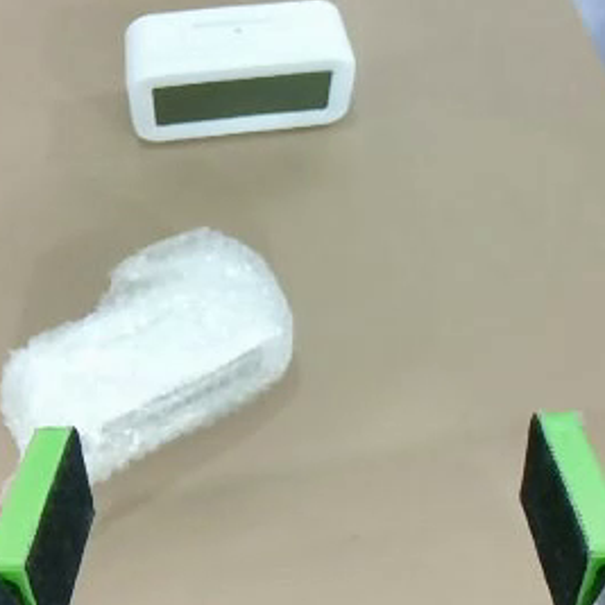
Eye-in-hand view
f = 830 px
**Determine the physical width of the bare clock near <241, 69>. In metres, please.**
0.080 m

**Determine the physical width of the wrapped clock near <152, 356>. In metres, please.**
0.079 m

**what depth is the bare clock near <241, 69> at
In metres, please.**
0.470 m

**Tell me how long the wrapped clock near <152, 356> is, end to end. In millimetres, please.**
150 mm

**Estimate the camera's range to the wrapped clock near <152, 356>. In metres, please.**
0.377 m

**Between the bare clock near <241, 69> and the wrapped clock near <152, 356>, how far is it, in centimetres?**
17.9 cm

